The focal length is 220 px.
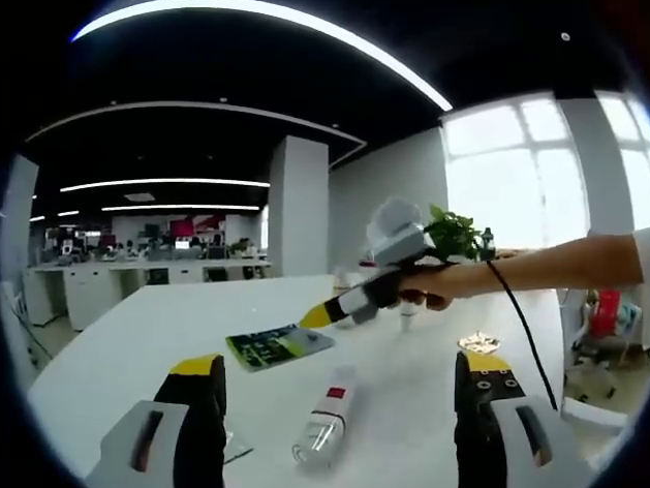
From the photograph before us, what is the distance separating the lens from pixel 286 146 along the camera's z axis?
285.6 centimetres

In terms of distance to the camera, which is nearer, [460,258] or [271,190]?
[460,258]

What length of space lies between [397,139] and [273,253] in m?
2.458

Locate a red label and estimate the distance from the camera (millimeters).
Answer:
(337,393), 161 millimeters

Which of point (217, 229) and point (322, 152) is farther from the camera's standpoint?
point (217, 229)

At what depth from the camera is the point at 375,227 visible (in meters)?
0.261

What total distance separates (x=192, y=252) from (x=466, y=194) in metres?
4.442

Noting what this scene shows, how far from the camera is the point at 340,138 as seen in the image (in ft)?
10.289

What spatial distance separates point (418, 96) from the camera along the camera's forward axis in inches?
82.25

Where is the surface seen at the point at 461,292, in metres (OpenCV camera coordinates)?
(0.158, 0.054, 0.214)

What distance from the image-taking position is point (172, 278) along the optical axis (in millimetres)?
1840

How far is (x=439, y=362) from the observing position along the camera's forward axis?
0.787 ft

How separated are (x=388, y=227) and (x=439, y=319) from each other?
30.5 cm

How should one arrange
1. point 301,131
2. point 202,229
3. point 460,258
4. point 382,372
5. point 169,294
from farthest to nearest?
1. point 202,229
2. point 301,131
3. point 460,258
4. point 169,294
5. point 382,372

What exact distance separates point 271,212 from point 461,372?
10.682ft

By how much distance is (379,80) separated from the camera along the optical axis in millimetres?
1915

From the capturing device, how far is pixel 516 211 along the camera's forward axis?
1540 millimetres

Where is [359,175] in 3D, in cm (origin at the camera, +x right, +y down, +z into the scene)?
(56.8, -117.0, 356.4)
